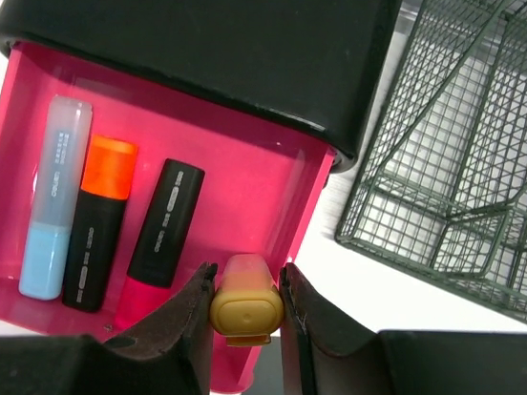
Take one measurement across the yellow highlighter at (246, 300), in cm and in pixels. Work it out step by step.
Real span ≈ 2.1 cm
Edge pixels: (212, 300), (282, 300)
Span in the image = 282 − 212 = 70 px
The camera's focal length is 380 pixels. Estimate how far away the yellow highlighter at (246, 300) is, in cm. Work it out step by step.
Distance from the camera = focal length × real span / span in the image = 380 × 2.1 / 70 = 11.4 cm
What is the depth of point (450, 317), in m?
0.350
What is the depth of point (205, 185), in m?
0.219
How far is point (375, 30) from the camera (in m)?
0.185
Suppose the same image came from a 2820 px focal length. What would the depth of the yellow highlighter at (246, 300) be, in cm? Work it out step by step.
Distance from the camera = focal length × real span / span in the image = 2820 × 2.1 / 70 = 84.6 cm
